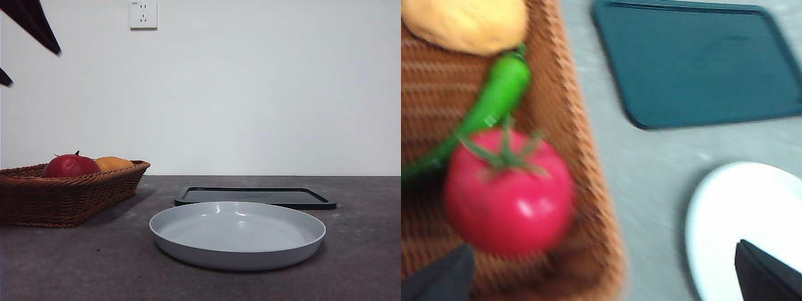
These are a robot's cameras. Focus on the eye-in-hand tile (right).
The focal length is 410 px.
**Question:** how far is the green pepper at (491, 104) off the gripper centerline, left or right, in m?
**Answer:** 0.086 m left

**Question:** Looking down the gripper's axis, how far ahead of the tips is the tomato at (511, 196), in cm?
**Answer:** Approx. 10.8 cm

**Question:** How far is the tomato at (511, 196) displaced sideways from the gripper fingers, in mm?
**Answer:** 56 mm left

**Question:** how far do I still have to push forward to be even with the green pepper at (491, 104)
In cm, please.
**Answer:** Approx. 19.7 cm

